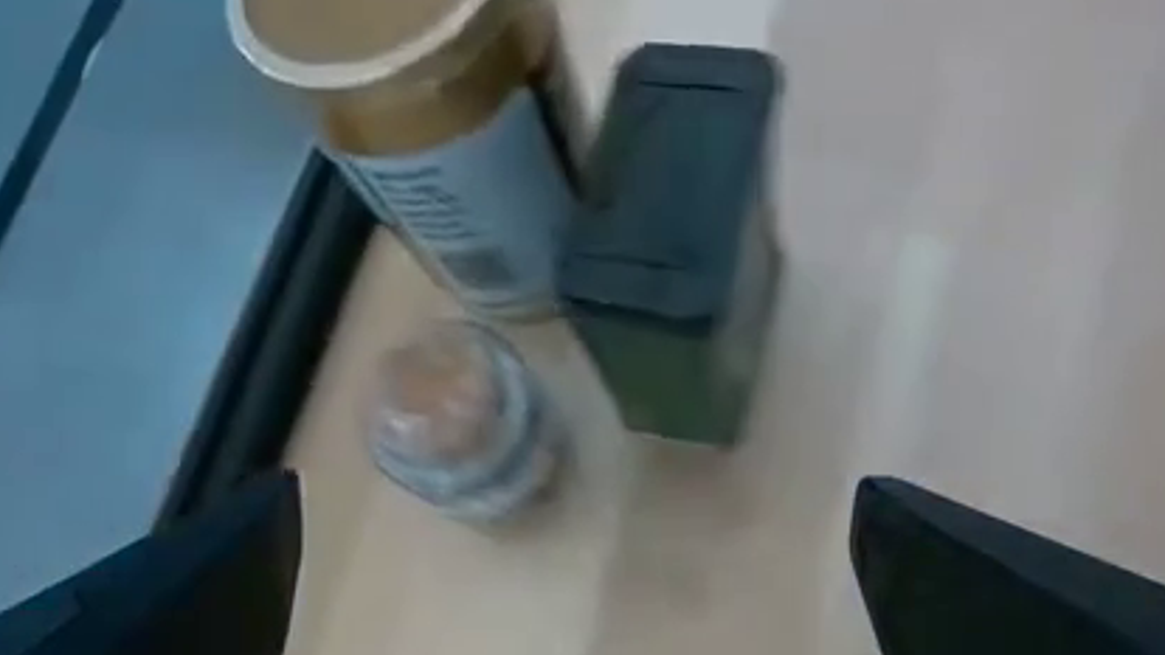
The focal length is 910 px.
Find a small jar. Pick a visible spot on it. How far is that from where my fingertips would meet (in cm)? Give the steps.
Where the fingertips would meet: at (557, 519), depth ≈ 11.0 cm
Small jar: at (468, 434), depth ≈ 18.9 cm
Ahead = object depth - fingertip depth = 18.9 - 11.0 = 7.9 cm
Right of the fingertips ≈ -1.1 cm
Down from the fingertips ≈ -0.4 cm
Straight-line distance = √(ahead² + right² + down²) = √(7.9² + (-1.1)² + (-0.4)²) = 8.0 cm
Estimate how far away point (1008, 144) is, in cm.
22.9
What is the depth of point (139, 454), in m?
1.291
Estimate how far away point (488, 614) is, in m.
0.229
